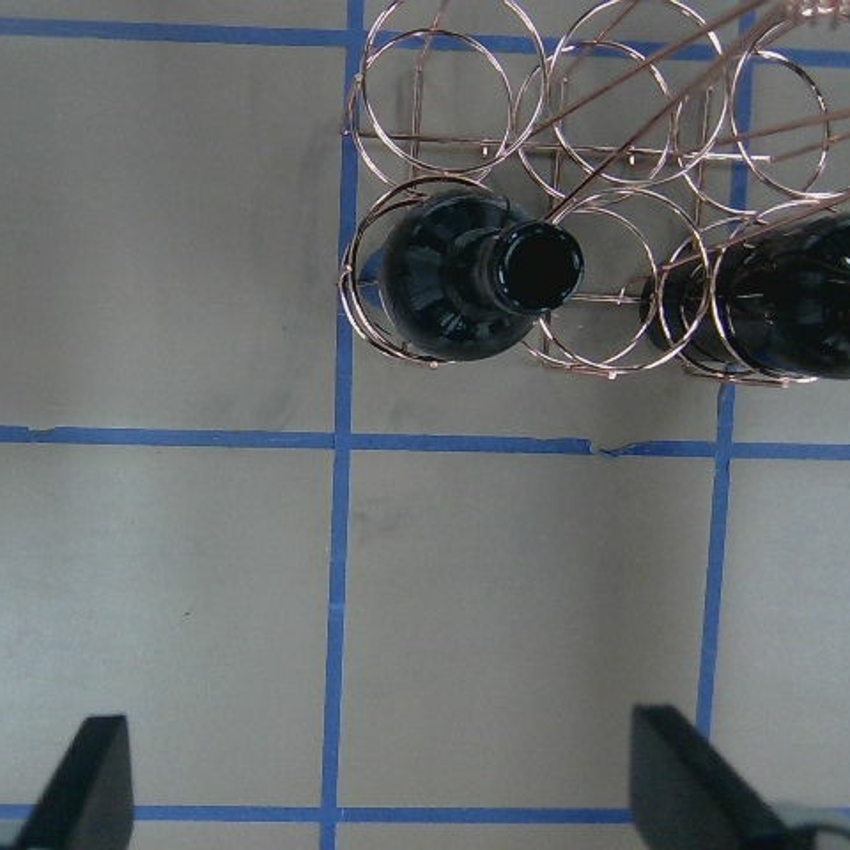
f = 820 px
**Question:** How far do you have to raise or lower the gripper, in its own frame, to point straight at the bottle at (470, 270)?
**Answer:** up 3.9 inches

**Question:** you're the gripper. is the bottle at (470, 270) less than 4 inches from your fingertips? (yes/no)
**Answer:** no

